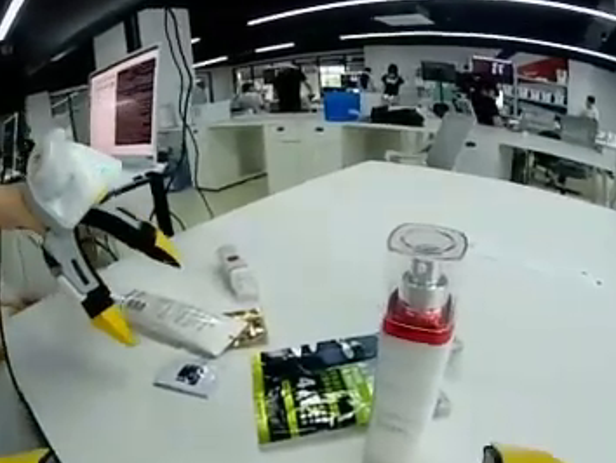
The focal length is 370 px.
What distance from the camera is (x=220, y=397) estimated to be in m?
0.29

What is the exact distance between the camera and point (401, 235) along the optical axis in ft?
0.59

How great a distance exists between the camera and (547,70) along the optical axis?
177.03 inches

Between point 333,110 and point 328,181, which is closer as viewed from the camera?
point 328,181

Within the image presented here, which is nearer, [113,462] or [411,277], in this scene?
[411,277]

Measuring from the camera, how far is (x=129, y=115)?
66.3 centimetres

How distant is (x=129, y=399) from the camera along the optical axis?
28.1 centimetres

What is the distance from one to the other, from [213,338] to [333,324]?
0.13 m

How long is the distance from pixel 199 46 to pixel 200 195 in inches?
111.01

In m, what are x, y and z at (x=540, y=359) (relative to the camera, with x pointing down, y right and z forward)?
(0.118, 0.243, 0.306)

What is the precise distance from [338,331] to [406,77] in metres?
5.98

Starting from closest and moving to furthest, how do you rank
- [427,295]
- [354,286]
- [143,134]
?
[427,295] → [354,286] → [143,134]

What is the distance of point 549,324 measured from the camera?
35.8 centimetres

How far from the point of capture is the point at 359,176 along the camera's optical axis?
103.7 cm

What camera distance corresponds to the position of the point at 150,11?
394.2cm

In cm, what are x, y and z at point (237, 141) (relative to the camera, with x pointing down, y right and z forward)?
(-99.1, -74.3, 388.0)

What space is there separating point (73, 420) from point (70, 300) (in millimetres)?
262

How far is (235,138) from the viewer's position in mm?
3860

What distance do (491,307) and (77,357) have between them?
19.32 inches

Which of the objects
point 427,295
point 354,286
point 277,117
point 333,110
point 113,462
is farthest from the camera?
point 277,117

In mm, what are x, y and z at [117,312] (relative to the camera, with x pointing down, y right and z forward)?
(72, -178, 305)

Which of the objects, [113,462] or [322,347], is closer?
[113,462]

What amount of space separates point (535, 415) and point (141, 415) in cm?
34.5
